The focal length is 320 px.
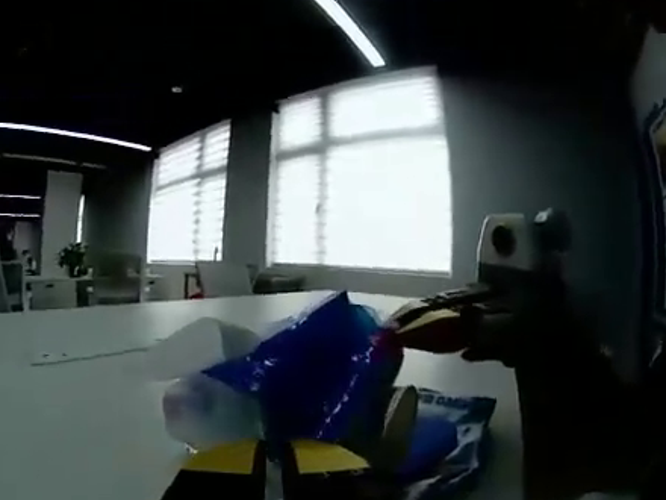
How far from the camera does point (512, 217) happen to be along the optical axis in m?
0.25

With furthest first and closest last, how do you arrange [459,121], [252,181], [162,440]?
1. [252,181]
2. [459,121]
3. [162,440]

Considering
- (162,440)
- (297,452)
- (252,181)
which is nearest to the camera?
(297,452)

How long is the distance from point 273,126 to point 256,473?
369.6cm

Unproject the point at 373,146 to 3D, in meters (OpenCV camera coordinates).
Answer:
(0.381, -0.940, 2.803)

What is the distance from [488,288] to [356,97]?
306.0cm

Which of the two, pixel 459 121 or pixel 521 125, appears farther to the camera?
pixel 459 121

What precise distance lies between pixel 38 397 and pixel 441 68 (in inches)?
123.37

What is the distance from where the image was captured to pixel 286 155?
10.943 feet

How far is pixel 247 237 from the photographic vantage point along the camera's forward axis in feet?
11.31

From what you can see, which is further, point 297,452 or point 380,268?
point 380,268

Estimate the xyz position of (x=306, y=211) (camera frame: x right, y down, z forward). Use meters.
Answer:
(-0.256, -0.381, 3.158)

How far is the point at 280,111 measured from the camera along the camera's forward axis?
3440 millimetres

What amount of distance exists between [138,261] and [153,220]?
8.083ft

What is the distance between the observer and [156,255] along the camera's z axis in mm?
4439

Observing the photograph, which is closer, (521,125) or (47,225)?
(521,125)

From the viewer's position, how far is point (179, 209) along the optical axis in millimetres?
4198

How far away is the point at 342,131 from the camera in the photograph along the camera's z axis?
9.791 ft

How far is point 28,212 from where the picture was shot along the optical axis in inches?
146.54

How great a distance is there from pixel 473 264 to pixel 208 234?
120.77 inches

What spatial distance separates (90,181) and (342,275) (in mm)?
5600

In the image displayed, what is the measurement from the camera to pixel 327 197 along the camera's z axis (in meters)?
3.03

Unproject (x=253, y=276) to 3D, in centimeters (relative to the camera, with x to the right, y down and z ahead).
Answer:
(-63.8, 21.1, 252.7)
